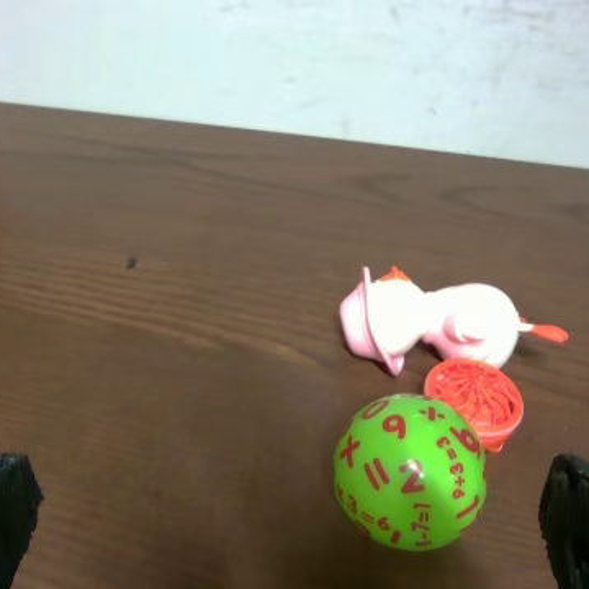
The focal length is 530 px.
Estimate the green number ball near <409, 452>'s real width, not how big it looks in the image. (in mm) It's about 60 millimeters across.
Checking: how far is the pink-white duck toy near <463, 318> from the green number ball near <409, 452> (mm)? Looks like 118 millimeters.
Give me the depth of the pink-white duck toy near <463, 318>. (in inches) 12 inches.
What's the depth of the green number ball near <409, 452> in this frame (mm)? 207 millimeters.
